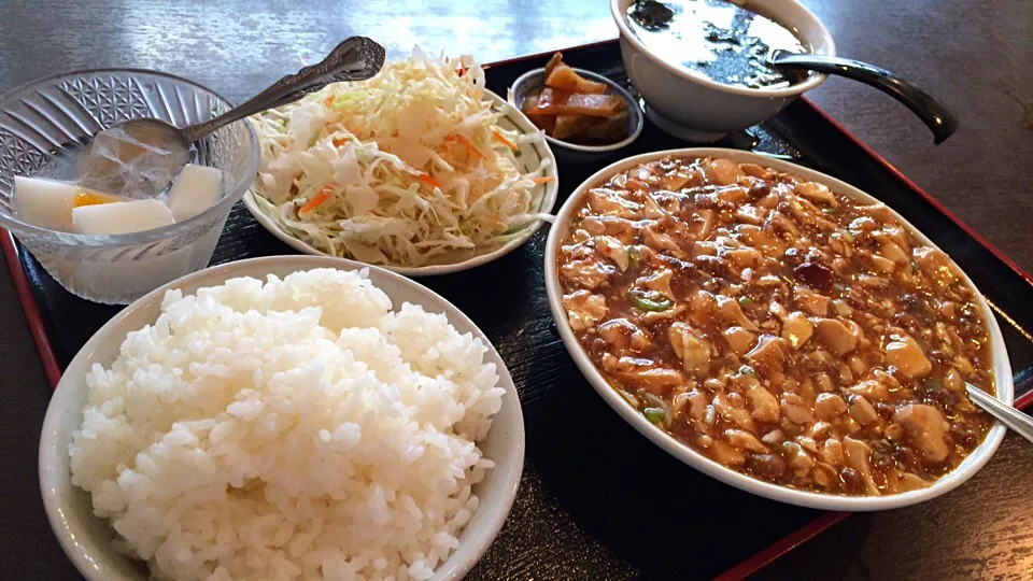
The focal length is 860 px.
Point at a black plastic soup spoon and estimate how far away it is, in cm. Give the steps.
Pixel: (877, 81)
Endpoints: (774, 51), (957, 119)
Size in the image = sqrt((957 - 774)^2 + (119 - 51)^2) = 195 px
Actual size ≈ 10.0 cm
Depth = focal length * actual size / size in the image = 860 * 10.0 / 195 = 44.1 cm
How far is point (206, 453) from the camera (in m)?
0.257
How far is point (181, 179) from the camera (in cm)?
36.3
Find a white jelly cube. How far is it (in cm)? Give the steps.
Pixel: (121, 217)
Endpoints: (72, 221), (171, 213)
Size in the image = sqrt((171 - 72)^2 + (221 - 213)^2) = 99 px
Actual size ≈ 3.8 cm
Depth = focal length * actual size / size in the image = 860 * 3.8 / 99 = 33.0 cm
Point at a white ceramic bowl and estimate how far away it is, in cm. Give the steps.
Pixel: (710, 464)
Endpoints: (549, 238), (975, 470)
Size in the image = sqrt((975 - 549)^2 + (470 - 238)^2) = 485 px
Actual size ≈ 18.2 cm
Depth = focal length * actual size / size in the image = 860 * 18.2 / 485 = 32.3 cm
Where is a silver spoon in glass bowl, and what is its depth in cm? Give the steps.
Pixel: (175, 142)
Endpoints: (79, 181), (382, 47)
Size in the image = sqrt((382 - 79)^2 + (181 - 47)^2) = 331 px
Actual size ≈ 14.4 cm
Depth = focal length * actual size / size in the image = 860 * 14.4 / 331 = 37.4 cm
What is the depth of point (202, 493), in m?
0.259
